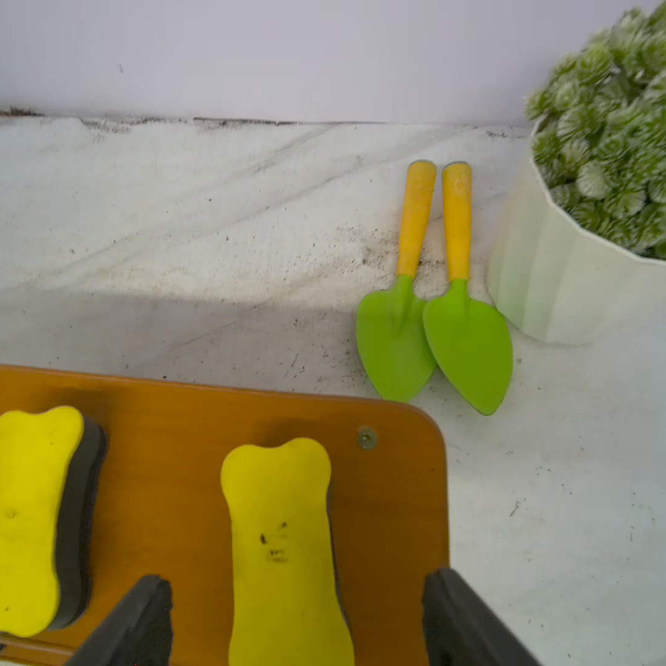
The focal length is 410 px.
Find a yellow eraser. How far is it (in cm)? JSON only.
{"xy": [290, 651], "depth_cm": 12.1}
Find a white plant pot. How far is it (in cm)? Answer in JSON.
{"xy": [567, 284], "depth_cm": 25.6}
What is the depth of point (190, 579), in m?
0.149
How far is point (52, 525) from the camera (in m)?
0.140
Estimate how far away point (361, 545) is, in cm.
15.0
